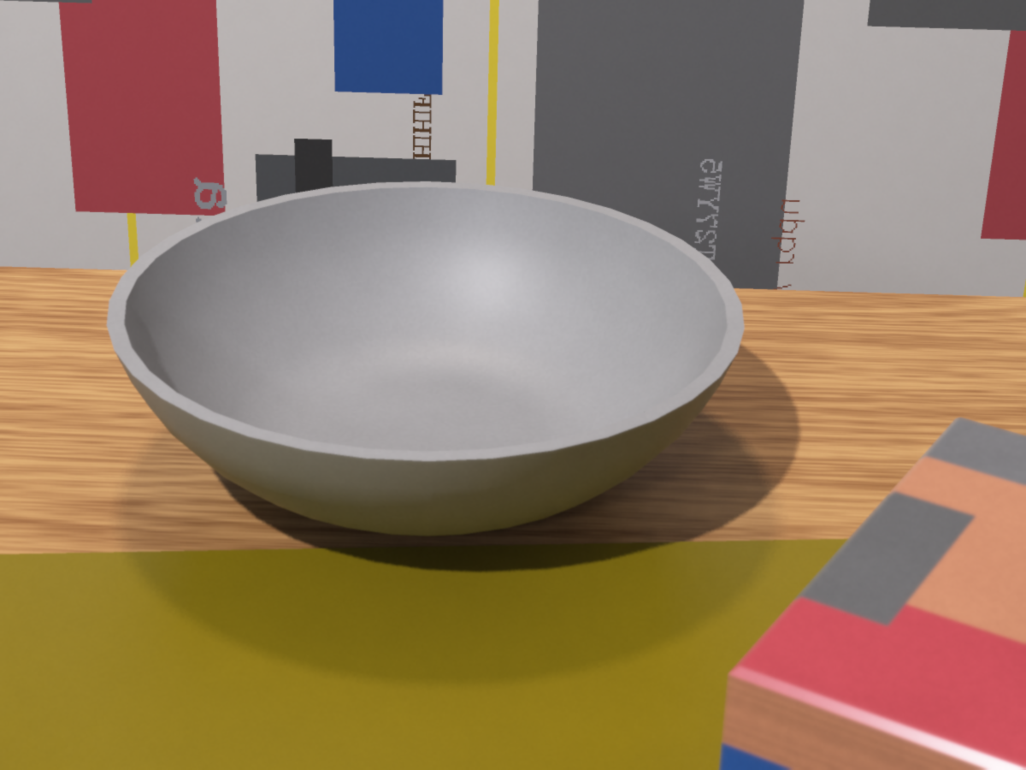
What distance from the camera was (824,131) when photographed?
703 mm

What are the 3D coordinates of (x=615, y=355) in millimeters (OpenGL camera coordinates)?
(20, 6, -393)

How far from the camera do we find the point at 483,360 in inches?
15.93

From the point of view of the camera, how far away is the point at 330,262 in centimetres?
40.8

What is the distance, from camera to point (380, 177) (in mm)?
714

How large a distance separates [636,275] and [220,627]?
11.4cm

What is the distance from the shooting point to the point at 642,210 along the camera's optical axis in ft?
2.355

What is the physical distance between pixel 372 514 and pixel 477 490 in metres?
0.019

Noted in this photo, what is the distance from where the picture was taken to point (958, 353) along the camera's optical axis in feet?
1.399

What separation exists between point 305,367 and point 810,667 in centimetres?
21.0

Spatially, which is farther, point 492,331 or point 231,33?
point 231,33

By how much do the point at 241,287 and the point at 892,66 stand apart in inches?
14.04

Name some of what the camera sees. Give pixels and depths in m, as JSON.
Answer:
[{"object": "bowl", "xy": [425, 350], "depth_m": 0.407}]

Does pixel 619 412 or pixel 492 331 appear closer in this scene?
pixel 619 412

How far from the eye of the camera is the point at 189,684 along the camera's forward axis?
1.041 feet

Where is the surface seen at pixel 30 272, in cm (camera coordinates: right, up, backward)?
(-10.6, 2.5, -45.0)

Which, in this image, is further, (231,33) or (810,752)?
(231,33)

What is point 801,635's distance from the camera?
0.207 meters
